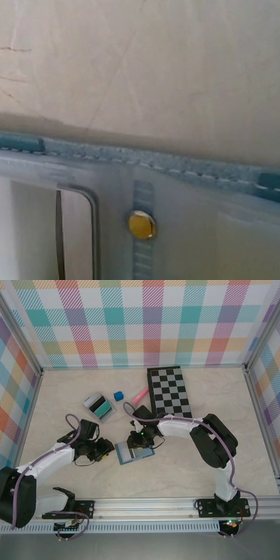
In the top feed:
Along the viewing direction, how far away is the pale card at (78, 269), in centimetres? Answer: I'd estimate 8.6 centimetres.
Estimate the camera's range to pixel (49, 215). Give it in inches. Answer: It's 3.4 inches away.
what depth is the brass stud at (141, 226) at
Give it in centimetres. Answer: That's 7.8 centimetres.
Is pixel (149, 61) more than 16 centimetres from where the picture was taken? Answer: no
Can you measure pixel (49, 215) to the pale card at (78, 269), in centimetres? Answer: Looks like 1.3 centimetres.
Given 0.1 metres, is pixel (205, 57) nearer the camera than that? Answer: yes
